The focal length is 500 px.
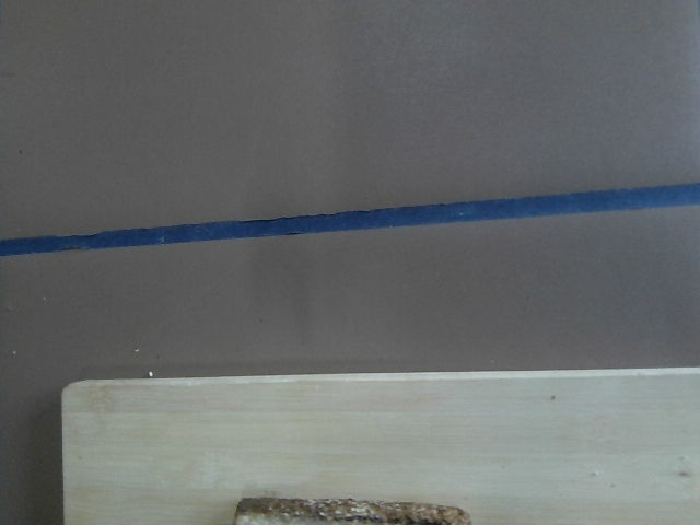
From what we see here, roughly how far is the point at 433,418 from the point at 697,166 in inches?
7.22

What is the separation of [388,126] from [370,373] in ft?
0.45

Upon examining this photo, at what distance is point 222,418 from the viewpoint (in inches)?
10.59

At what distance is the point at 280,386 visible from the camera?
0.27 metres

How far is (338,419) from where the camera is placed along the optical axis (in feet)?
0.85

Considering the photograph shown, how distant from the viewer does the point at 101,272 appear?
304mm

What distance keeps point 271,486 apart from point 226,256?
0.416 ft

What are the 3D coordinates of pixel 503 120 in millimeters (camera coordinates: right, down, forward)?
(82, -75, 271)

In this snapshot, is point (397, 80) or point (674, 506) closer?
point (674, 506)

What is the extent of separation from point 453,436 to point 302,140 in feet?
0.59

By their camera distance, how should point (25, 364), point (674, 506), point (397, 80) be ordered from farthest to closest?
point (25, 364) > point (397, 80) > point (674, 506)

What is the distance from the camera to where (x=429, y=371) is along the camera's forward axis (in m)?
0.27

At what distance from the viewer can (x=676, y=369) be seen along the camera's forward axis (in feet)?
0.79

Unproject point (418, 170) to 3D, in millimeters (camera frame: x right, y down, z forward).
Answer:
(37, -50, 277)

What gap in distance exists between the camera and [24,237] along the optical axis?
0.32 m

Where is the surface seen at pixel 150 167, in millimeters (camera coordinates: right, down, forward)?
(-121, -56, 304)

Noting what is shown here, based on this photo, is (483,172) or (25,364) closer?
(483,172)

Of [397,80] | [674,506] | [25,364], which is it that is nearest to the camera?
[674,506]

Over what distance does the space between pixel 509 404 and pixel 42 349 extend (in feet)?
0.89

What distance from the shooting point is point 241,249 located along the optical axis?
0.953 ft

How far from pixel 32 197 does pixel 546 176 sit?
12.10 inches

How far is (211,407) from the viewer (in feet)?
0.89
